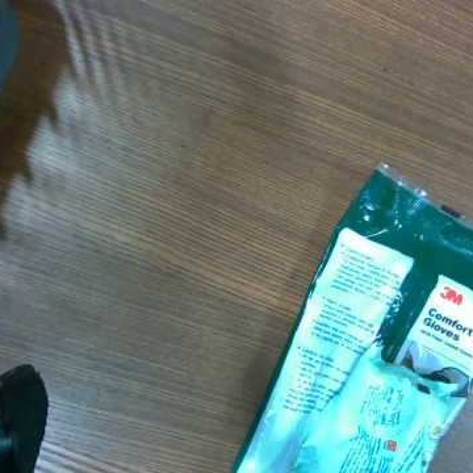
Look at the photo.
**Question:** Determine the axial distance between the fingertips and the packet seen at (415, 287). [centimetres] No need to be exact.
**Answer:** 16

**Question:** If you want to line up with the packet seen at (415, 287), is it a left or a right move?
**Answer:** right

